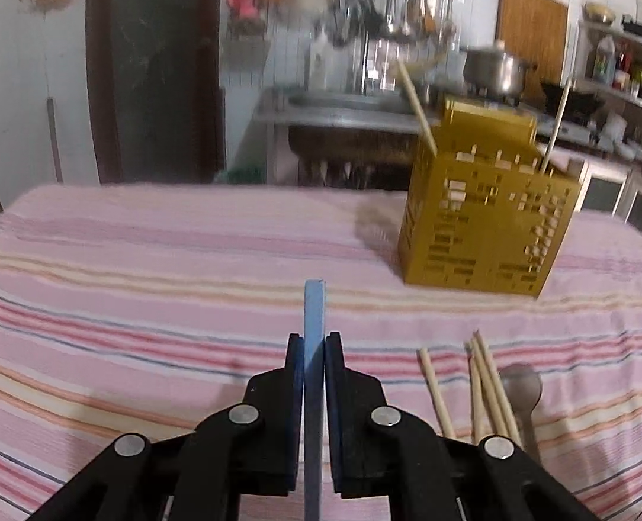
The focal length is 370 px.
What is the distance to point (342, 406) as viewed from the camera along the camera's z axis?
0.261ft

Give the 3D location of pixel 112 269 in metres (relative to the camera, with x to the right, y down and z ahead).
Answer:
(-0.198, 0.009, 0.309)

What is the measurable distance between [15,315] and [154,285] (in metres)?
0.140

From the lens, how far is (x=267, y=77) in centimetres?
137.6

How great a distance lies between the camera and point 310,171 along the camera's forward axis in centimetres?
124.8

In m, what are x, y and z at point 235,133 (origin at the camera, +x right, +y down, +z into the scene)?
(-0.373, -0.556, 1.506)

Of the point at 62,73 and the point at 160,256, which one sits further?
the point at 62,73

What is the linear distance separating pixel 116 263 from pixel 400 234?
29.1 centimetres

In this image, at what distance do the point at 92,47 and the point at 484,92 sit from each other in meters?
1.641

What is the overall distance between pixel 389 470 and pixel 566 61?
6.921ft

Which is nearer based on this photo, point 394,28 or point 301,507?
point 301,507

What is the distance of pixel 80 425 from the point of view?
178 millimetres

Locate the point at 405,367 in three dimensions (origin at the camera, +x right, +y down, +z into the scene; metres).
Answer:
(0.061, 0.077, 0.252)

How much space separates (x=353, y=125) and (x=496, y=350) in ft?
2.703

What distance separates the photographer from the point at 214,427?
0.223 feet

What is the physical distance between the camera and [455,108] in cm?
31.3

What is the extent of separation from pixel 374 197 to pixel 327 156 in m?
0.673

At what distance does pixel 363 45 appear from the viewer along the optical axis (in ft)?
4.125

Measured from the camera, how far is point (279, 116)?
3.043ft

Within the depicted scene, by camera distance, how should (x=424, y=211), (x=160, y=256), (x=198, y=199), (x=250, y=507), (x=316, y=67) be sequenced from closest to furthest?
(x=250, y=507), (x=424, y=211), (x=160, y=256), (x=198, y=199), (x=316, y=67)

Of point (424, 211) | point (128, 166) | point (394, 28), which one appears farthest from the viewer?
point (128, 166)

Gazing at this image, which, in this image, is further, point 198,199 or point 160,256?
point 198,199

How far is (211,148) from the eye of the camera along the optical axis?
60.71 inches
